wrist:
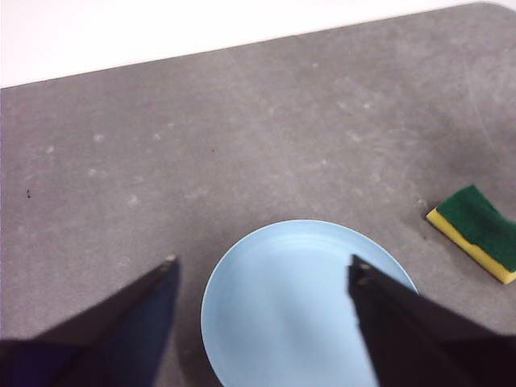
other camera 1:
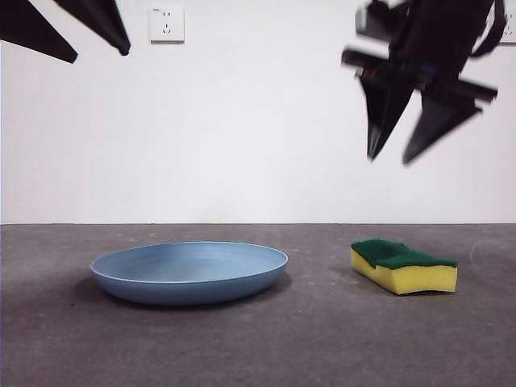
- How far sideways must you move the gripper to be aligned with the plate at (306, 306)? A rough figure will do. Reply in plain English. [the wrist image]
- For the fingers to line up with the plate at (306, 306), the hand should shift 41 mm to the right.
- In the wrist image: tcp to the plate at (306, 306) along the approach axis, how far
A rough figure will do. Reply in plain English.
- The forward offset of the plate at (306, 306) from the gripper's fingertips along the tool axis is 182 mm.
